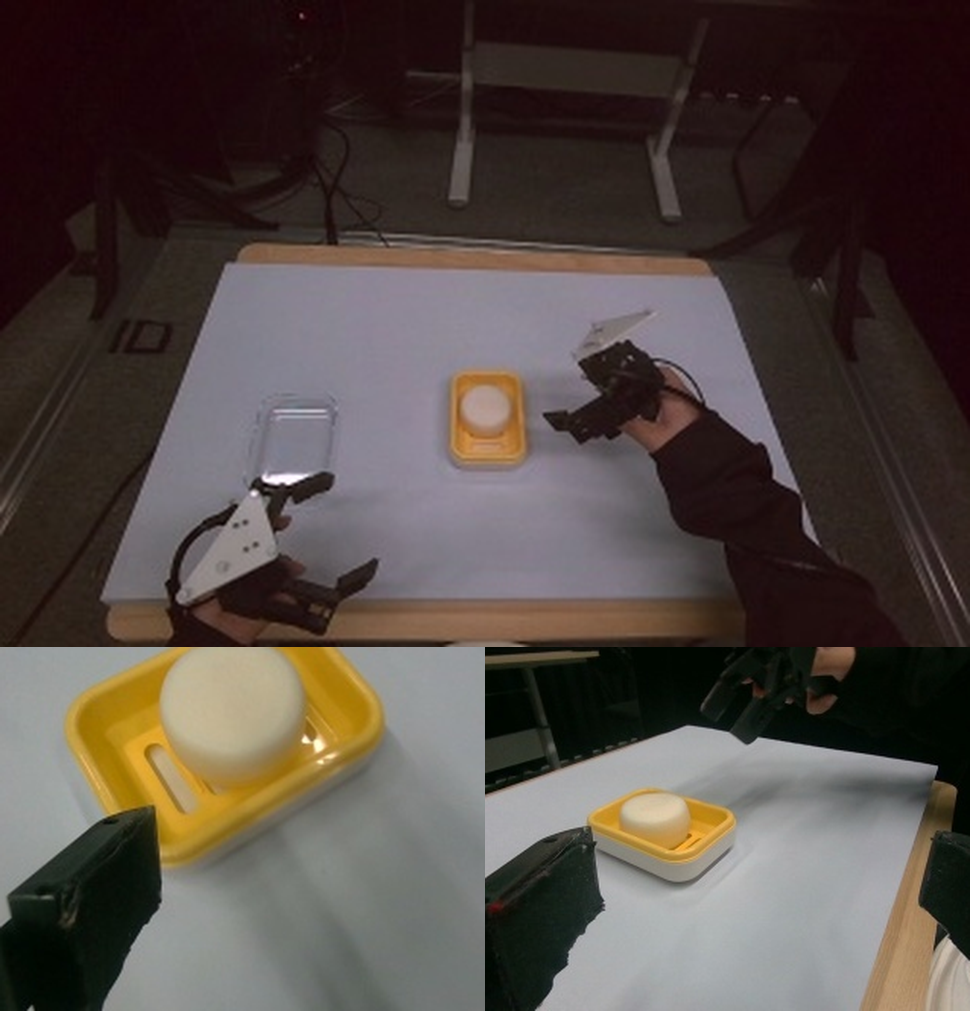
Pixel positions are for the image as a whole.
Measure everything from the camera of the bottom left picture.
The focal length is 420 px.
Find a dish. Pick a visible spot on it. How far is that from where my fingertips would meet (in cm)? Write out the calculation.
Where the fingertips would meet: at (323, 834), depth ≈ 11.2 cm
Dish: at (331, 684), depth ≈ 20.9 cm
Ahead = object depth - fingertip depth = 20.9 - 11.2 = 9.7 cm
Right of the fingertips ≈ 1.2 cm
Down from the fingertips ≈ -6.9 cm
Distance = √(ahead² + right² + down²) = √(9.7² + 1.2² + (-6.9)²) = 12.0 cm
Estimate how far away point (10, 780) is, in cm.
21.0
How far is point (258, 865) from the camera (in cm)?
20.1
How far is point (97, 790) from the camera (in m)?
0.17
